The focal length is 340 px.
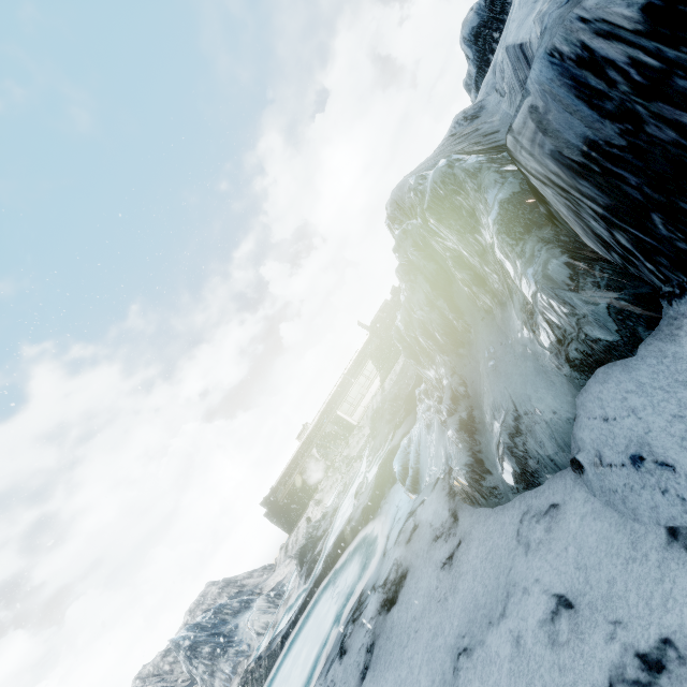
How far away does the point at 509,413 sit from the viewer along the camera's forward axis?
5.37 m

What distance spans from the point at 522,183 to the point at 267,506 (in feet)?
142

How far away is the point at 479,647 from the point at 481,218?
5878 mm

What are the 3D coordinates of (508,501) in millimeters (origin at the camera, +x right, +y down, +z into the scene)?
(2751, 2643, 5734)

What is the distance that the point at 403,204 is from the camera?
906 cm

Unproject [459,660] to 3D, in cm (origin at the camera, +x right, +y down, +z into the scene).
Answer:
(157, 428, 464)

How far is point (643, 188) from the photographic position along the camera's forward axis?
3.09 meters

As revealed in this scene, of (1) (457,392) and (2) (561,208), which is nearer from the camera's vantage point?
(2) (561,208)

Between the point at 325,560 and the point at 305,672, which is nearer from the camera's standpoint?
the point at 305,672

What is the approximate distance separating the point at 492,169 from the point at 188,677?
35.7 m

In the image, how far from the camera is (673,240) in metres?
3.19

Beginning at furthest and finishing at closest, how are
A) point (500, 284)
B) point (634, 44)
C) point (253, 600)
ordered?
point (253, 600) > point (500, 284) > point (634, 44)

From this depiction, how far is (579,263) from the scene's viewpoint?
3.98 m

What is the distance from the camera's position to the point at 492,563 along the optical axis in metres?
5.26

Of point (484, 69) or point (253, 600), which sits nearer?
point (484, 69)

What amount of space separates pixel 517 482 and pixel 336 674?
6.37 m

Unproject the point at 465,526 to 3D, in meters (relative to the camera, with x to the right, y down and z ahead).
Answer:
(2.31, 3.47, 6.50)

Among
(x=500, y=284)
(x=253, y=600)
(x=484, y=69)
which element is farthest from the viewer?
(x=253, y=600)

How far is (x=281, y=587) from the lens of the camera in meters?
26.4

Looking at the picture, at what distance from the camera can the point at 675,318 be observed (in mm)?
3539

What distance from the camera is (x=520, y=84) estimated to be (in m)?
6.39

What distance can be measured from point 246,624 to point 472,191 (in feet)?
102

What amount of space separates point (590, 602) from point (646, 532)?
87 centimetres
